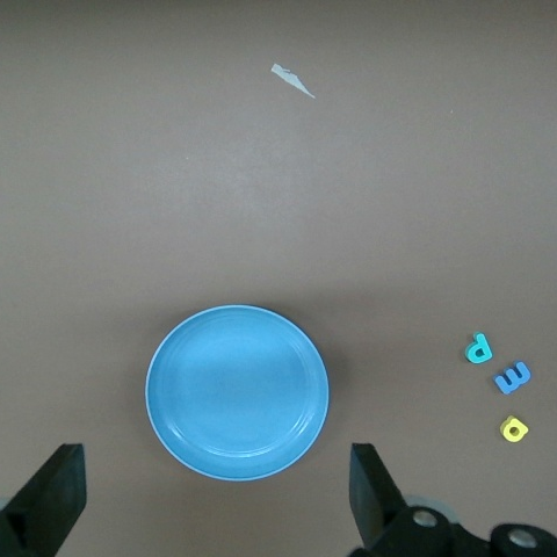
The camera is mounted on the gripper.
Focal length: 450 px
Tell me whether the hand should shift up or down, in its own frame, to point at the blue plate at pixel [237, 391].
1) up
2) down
2
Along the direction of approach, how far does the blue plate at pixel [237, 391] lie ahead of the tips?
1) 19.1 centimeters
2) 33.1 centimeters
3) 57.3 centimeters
2
